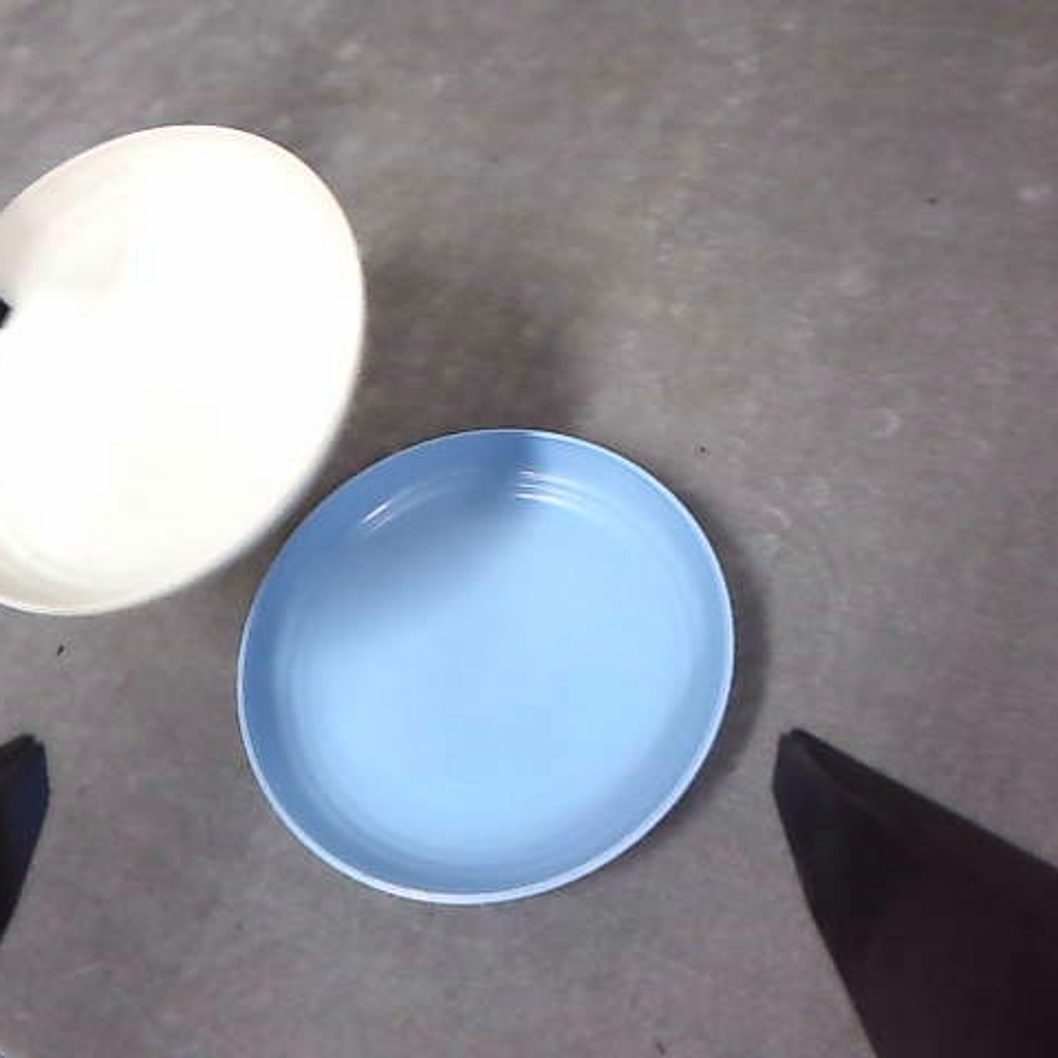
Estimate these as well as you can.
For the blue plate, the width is 19.7 cm.
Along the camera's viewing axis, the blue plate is 40.6 cm out.
